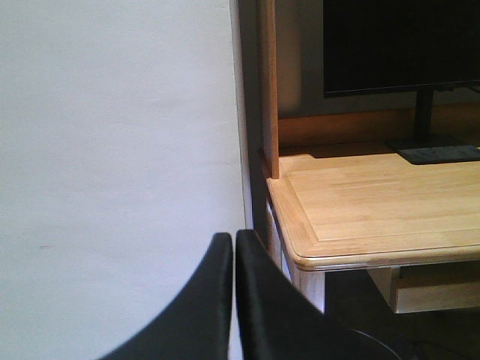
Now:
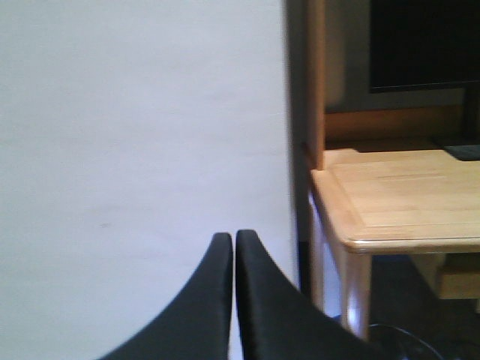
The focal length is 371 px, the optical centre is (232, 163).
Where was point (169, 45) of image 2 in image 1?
[109, 49]
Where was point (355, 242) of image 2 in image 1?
[307, 259]
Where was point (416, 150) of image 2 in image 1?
[371, 154]
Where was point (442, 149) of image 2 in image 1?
[396, 153]
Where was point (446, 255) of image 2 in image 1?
[400, 267]
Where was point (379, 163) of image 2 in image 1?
[335, 170]
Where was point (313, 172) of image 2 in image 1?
[268, 181]
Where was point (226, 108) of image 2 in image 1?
[175, 116]
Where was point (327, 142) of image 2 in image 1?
[283, 149]
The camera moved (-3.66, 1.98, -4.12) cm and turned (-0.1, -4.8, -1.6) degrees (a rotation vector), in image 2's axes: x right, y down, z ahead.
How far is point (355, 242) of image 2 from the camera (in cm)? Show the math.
Match in image 1: (307, 259)
Lens distortion: small
Corrected for the turn = (307, 259) rotated by (0.1, 4.8, 1.6) degrees = (337, 263)
Disparity in y = 263 - 242 = 21 px
Pixels from centre = 263 - 163 = 100 px
Depth = (focal length * move down - pixels from centre * move ahead) / disparity = (371 * 1.98 - 100 * (-4.12)) / 21 = (734.58 - (-412)) / 21 = 1146.58 / 21 = 54.6 cm
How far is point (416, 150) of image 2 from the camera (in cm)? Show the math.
Match in image 1: (371, 154)
Lens distortion: small
Corrected for the turn = (371, 154) rotated by (0.1, 4.8, 1.6) degrees = (408, 157)
Disparity in x = 408 - 416 = -8 px, too small to triangulate
Depth: about 90.8 cm
